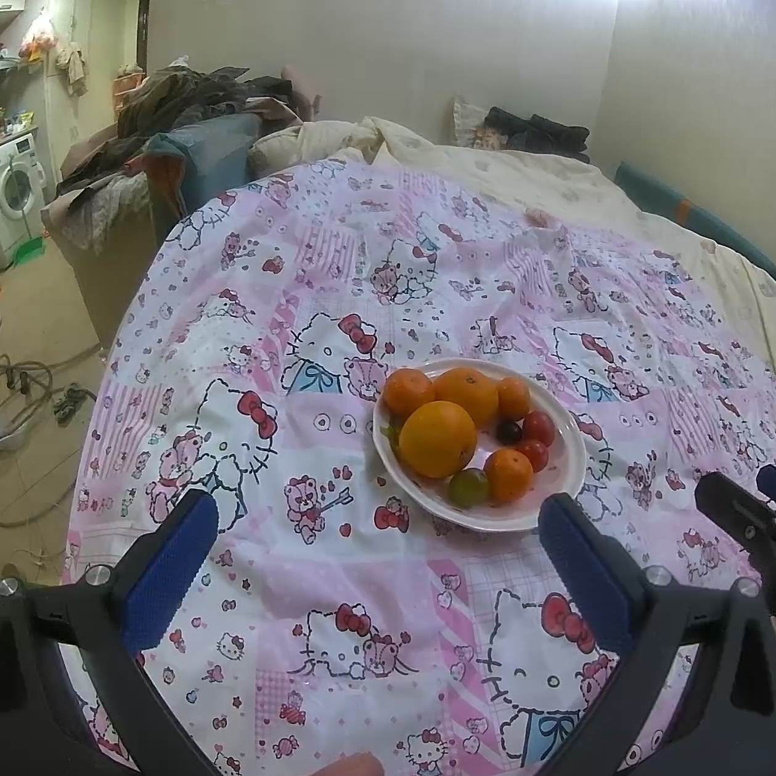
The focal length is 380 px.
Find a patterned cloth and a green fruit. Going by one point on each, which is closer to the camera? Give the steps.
Patterned cloth: at (313, 299), depth ≈ 45.8 cm
Green fruit: at (468, 487), depth ≈ 28.4 cm
Comparison: 28.4 < 45.8
Closer to the camera: green fruit
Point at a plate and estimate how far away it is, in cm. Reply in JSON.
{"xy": [569, 477], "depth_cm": 29.8}
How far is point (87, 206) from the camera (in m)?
0.519
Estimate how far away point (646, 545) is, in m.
0.255
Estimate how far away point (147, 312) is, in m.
0.359
